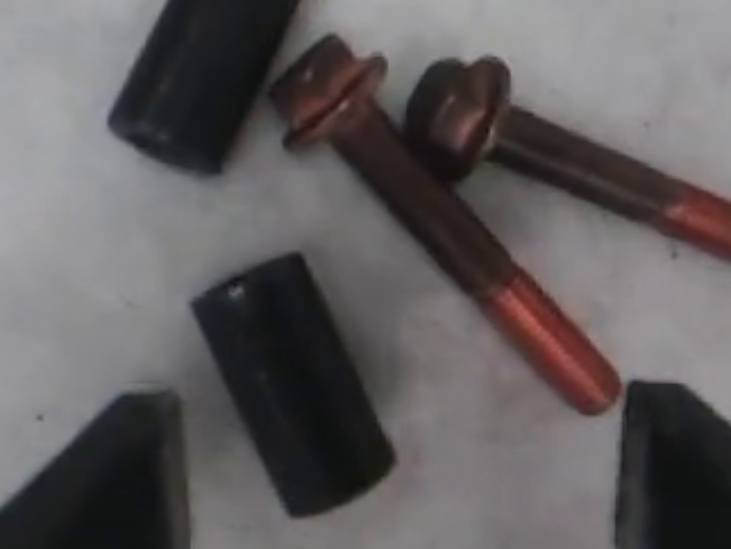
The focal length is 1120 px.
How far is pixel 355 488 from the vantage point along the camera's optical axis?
0.522 ft

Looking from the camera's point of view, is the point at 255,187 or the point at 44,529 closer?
the point at 44,529

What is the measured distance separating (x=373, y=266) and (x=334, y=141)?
0.02m

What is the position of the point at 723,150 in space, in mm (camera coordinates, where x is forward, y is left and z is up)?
(189, -61, 21)

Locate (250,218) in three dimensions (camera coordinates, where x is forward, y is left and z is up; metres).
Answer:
(0.166, 0.017, 0.008)

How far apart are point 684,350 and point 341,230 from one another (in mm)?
62

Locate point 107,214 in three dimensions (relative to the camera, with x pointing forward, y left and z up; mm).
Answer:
(160, 37, 9)

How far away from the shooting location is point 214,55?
0.15 meters

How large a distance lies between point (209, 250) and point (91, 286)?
0.68 inches

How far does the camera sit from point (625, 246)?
7.26 inches

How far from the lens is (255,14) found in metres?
0.15

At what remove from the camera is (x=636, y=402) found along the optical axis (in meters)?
0.11

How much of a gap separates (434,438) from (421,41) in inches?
2.42

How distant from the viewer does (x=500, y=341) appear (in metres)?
0.18

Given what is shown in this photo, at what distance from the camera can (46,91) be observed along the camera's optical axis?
0.516ft

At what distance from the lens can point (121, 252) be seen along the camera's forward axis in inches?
6.33

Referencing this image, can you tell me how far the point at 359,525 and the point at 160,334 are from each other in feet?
0.14

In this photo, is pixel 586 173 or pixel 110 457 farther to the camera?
pixel 586 173

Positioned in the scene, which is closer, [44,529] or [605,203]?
[44,529]

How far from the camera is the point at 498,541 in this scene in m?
0.18

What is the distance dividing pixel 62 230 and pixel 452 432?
0.07 meters
